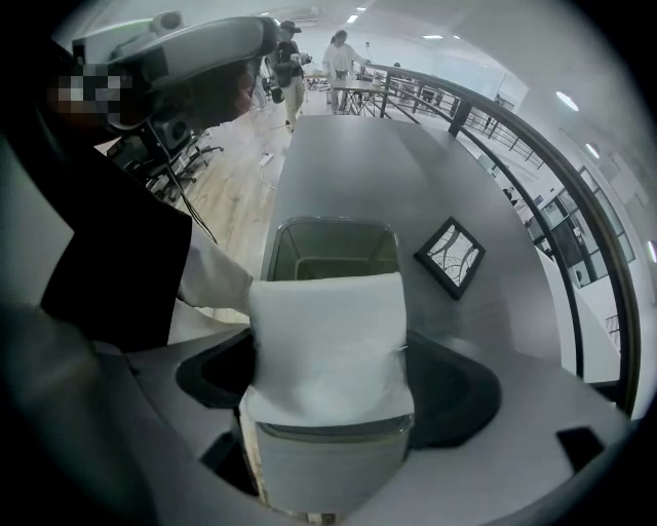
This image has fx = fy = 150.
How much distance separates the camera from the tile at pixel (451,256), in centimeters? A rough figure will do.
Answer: 26 centimeters
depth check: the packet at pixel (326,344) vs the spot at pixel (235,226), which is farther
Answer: the spot at pixel (235,226)
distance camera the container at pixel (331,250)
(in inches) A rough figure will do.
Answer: 9 inches
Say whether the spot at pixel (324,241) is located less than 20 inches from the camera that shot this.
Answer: yes
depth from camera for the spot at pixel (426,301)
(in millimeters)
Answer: 232 millimeters
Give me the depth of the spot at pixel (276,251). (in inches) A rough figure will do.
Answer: 7 inches
